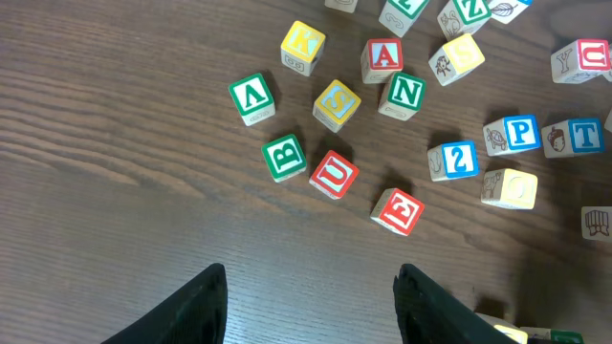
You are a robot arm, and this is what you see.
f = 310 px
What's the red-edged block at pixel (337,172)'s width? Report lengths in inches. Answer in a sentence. The red-edged block at pixel (337,172) measures 1.2 in across.
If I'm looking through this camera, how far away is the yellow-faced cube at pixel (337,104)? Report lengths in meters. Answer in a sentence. Looking through the camera, the yellow-faced cube at pixel (337,104) is about 0.263 m away.
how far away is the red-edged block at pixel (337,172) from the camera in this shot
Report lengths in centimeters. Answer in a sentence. The range from the camera to the red-edged block at pixel (337,172) is 25.6 cm.
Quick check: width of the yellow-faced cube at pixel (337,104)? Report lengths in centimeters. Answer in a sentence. The yellow-faced cube at pixel (337,104) has a width of 3.7 cm.
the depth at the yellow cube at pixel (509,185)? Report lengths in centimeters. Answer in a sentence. The yellow cube at pixel (509,185) is at a depth of 26.2 cm.
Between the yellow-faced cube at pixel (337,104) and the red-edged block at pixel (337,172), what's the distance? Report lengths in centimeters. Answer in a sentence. In the real scene, the yellow-faced cube at pixel (337,104) and the red-edged block at pixel (337,172) are separated by 5.8 cm, point to point.
